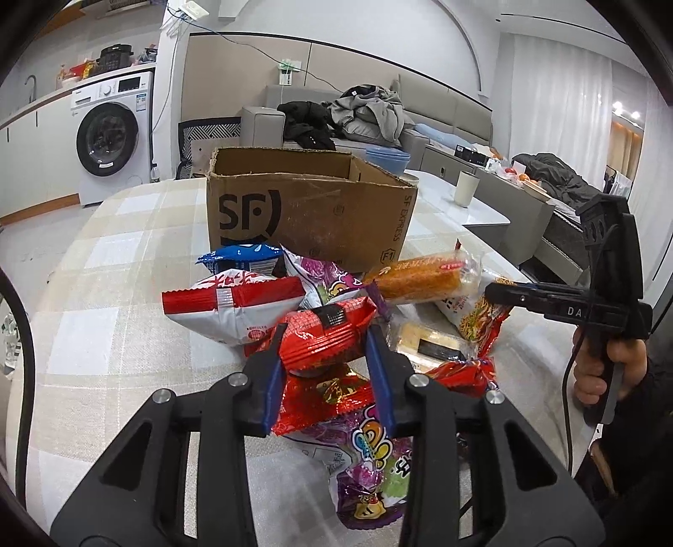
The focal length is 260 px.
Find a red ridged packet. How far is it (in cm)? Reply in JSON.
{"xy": [328, 333], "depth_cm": 12.0}
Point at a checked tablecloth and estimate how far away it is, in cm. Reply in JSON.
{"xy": [126, 261], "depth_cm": 31.0}
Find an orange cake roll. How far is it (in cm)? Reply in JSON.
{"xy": [421, 280], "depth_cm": 23.3}
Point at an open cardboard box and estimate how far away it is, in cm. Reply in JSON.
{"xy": [303, 219], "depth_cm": 29.6}
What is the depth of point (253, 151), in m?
0.404
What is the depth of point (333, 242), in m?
0.333
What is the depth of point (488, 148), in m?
3.194
